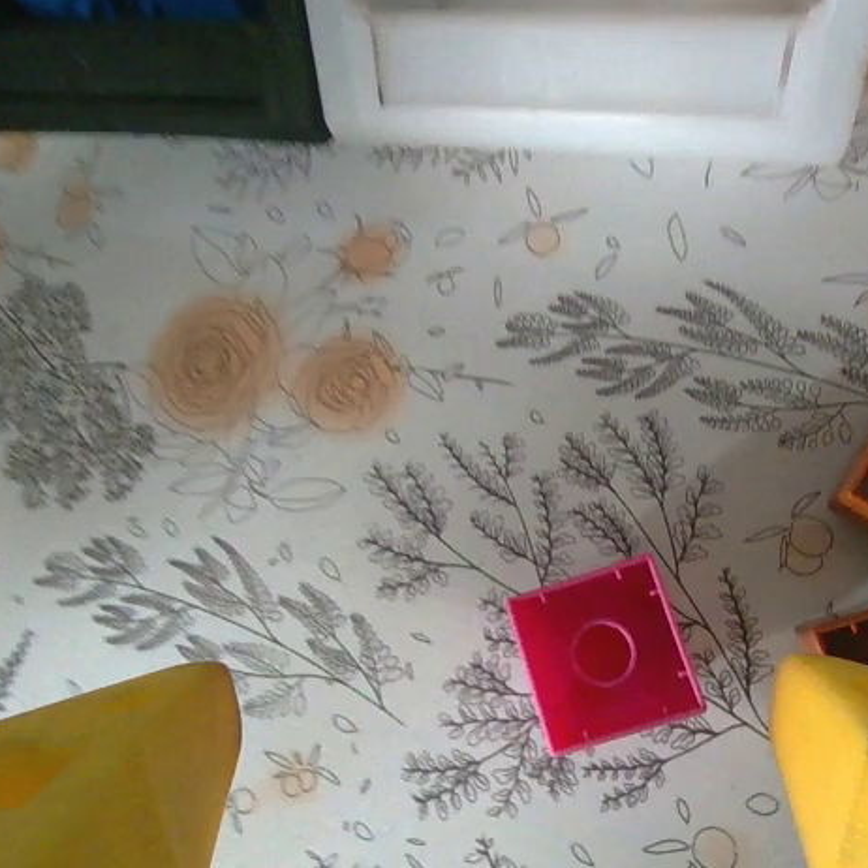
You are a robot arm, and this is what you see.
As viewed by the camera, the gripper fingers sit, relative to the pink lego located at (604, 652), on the left.
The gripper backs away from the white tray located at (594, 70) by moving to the left.
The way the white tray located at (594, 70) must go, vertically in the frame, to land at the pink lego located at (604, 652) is down.
